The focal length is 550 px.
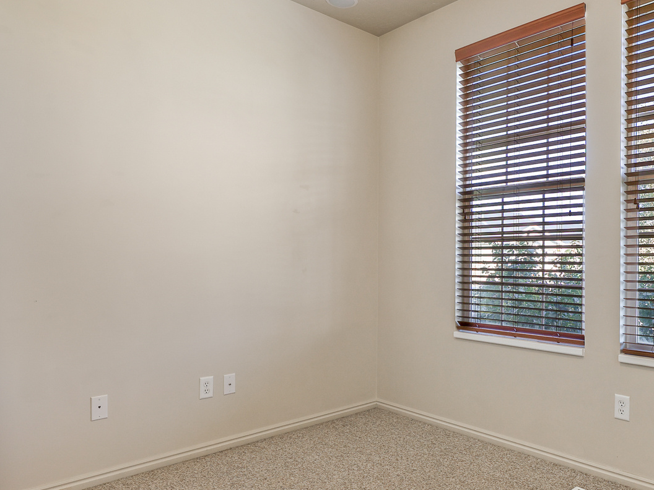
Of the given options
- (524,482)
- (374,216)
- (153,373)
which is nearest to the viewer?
(524,482)

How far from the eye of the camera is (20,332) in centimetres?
264

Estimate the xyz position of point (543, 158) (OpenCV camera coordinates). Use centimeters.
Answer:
(118, -47, 285)

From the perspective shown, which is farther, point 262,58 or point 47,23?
point 262,58

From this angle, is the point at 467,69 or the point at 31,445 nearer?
the point at 31,445

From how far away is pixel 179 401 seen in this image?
3047mm

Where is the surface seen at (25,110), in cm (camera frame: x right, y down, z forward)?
(-125, -56, 267)

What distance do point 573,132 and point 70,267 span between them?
98.1 inches

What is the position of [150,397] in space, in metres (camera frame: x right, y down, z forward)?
(-0.87, 0.79, 2.97)

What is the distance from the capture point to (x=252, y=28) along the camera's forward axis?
3362 mm

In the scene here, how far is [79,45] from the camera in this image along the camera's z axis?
9.27ft

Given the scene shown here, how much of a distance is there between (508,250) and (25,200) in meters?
2.35

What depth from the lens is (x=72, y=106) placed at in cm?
279

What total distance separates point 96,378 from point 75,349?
0.57ft

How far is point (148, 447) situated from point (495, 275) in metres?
2.08

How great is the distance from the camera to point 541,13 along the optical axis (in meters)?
2.85

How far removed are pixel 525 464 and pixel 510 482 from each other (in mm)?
257

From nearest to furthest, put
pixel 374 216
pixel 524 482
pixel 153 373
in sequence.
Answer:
pixel 524 482 → pixel 153 373 → pixel 374 216

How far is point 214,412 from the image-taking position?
316cm

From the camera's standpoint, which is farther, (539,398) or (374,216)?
(374,216)

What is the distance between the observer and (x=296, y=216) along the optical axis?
3.49 meters

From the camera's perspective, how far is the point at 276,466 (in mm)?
2862

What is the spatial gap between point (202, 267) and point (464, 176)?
1599 mm
